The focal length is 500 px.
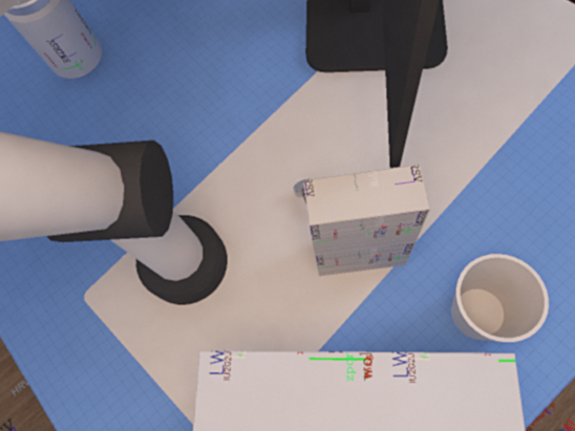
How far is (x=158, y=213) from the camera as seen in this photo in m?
0.355

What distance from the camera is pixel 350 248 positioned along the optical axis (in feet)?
1.440

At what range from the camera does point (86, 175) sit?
27.8cm

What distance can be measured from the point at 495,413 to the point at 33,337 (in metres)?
0.453

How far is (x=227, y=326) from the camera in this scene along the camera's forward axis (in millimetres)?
514

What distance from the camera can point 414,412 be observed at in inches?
12.41

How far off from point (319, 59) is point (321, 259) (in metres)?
0.270

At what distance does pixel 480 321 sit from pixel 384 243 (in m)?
0.137

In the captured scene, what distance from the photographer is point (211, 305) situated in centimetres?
52.3

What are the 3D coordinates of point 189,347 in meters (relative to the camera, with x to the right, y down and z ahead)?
(-0.099, 0.133, 0.511)

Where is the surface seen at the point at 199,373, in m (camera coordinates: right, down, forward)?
(-0.058, 0.106, 0.337)

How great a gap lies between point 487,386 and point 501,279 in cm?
17.1

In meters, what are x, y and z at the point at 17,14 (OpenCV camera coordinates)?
(-0.289, -0.215, 0.538)

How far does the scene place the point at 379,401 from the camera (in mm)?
320

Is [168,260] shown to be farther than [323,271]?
No

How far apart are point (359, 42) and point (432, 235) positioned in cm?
25.4

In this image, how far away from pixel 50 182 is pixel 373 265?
1.105 feet

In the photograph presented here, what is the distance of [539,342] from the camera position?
47.8cm

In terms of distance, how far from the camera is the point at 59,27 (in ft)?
1.863
